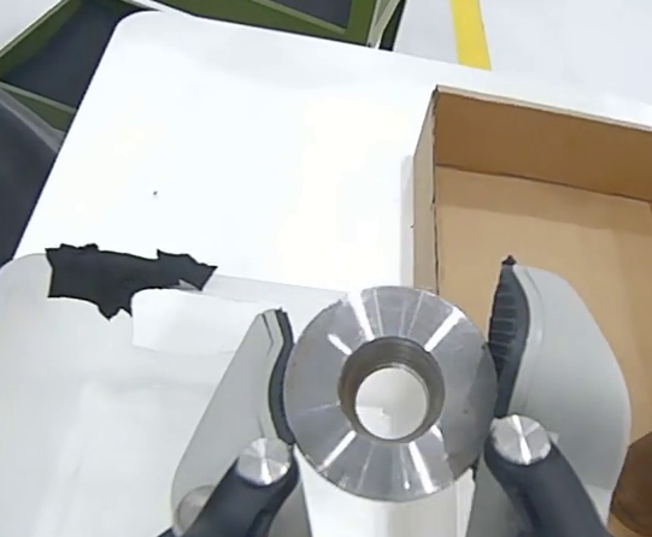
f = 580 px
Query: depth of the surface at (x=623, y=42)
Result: 179.6 cm
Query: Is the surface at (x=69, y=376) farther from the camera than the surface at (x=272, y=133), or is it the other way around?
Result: the surface at (x=272, y=133)
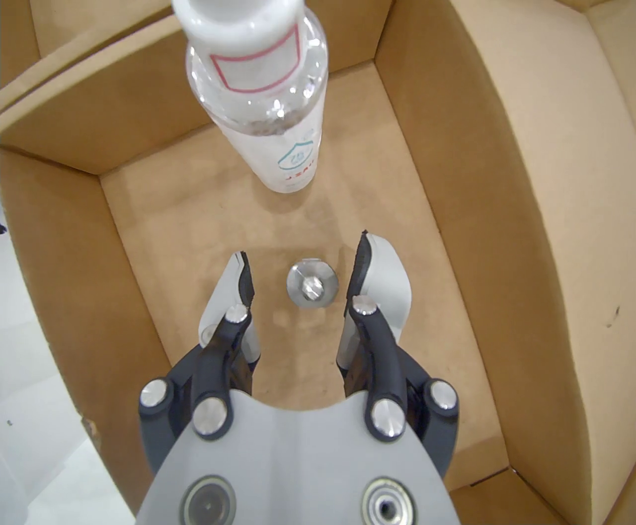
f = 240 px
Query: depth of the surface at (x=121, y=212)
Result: 15.9 cm
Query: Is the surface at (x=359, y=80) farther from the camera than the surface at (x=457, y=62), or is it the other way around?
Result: the surface at (x=359, y=80)
